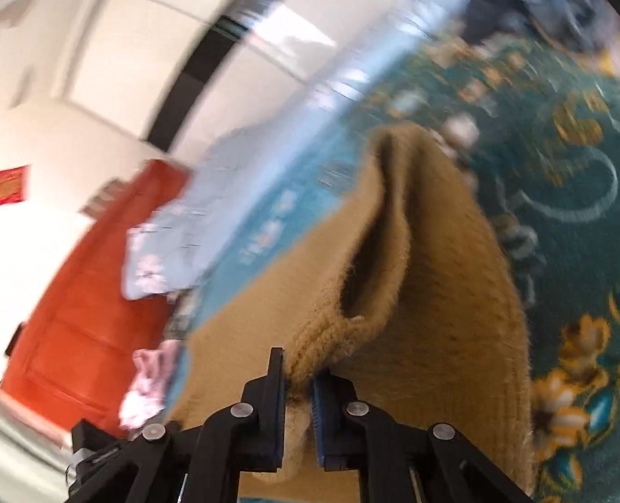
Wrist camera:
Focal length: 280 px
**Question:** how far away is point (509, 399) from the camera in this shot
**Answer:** 0.09 m.

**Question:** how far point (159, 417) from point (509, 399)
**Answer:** 0.72 m.

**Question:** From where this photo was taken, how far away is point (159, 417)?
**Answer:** 0.53 m.

